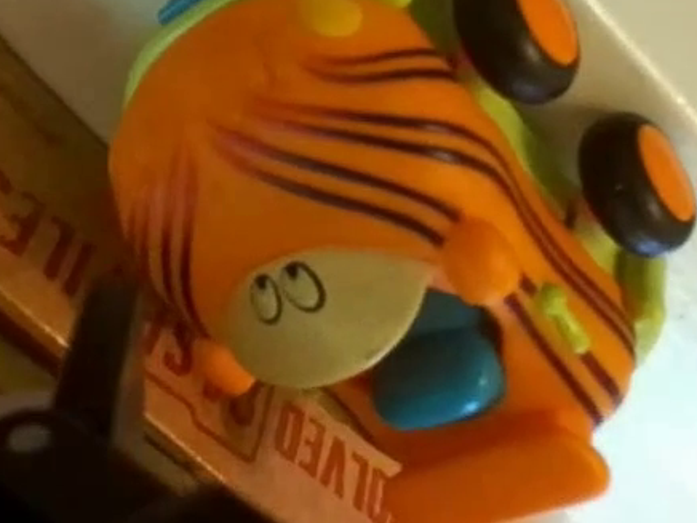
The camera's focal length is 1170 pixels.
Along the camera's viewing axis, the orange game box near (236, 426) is 279 millimetres out.
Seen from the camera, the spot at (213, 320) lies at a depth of 222 millimetres.
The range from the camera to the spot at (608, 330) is 232 millimetres.
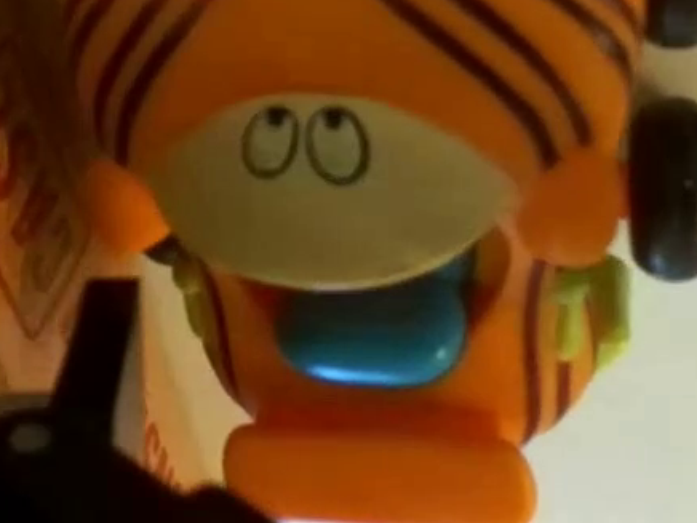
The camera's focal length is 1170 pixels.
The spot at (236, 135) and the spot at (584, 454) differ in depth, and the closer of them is the spot at (236, 135).
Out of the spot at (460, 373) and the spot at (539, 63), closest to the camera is the spot at (539, 63).
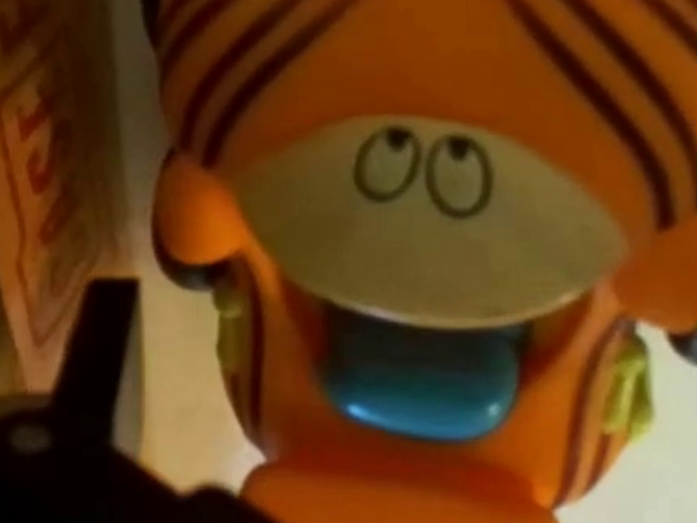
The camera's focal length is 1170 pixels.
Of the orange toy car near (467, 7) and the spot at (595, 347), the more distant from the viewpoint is the spot at (595, 347).
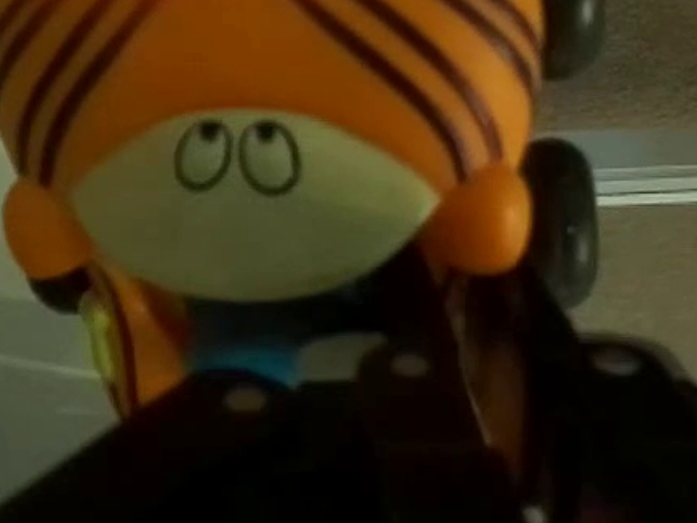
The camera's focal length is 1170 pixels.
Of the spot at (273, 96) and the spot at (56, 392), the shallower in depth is the spot at (273, 96).
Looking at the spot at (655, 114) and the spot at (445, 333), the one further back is the spot at (655, 114).
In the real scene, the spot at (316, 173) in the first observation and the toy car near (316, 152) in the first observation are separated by 4 millimetres, point to point.
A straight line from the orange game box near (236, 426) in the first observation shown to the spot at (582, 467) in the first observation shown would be 87 millimetres long.
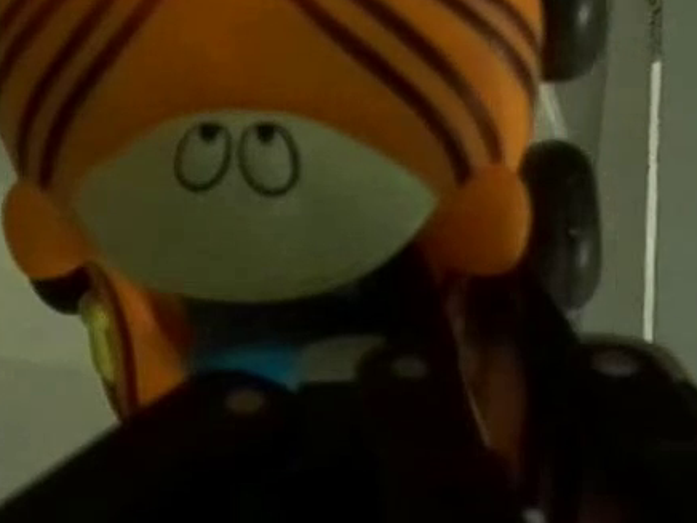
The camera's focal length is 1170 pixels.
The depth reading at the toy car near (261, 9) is 137 millimetres.
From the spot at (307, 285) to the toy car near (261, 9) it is 35 millimetres.
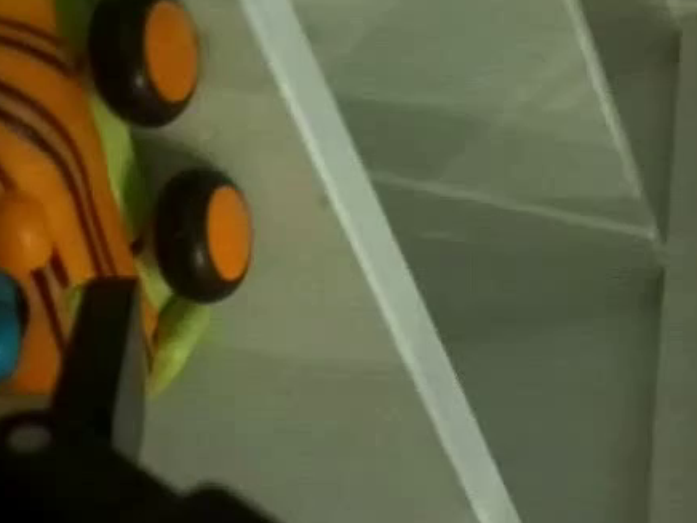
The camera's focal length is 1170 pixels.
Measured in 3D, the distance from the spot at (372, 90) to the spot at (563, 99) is 88 millimetres.
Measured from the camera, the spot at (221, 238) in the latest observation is 248 millimetres away.
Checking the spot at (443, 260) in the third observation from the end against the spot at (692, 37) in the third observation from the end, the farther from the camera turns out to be the spot at (692, 37) in the third observation from the end.
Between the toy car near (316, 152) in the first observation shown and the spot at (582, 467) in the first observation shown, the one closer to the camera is the toy car near (316, 152) in the first observation shown.
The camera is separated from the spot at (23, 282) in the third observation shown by 182 millimetres.
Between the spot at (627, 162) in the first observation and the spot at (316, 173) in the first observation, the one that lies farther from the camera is the spot at (627, 162) in the first observation.
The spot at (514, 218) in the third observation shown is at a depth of 138 millimetres.
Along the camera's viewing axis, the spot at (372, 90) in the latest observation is 557 millimetres out.
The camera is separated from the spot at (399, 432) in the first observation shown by 247 millimetres.
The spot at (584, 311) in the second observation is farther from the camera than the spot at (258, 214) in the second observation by 31 millimetres.
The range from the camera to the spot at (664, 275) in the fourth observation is 1046 millimetres.
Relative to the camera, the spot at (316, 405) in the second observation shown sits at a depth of 182 millimetres.
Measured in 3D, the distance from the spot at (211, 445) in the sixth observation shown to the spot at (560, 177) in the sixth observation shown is 297 millimetres.
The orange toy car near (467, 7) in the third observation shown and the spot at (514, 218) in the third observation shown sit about 25 millimetres from each other.
